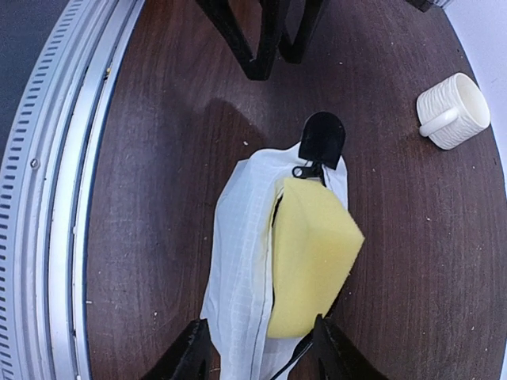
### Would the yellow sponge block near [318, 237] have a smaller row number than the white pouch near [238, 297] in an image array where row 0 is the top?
Yes.

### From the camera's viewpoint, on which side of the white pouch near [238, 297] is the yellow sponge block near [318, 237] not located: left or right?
Left.

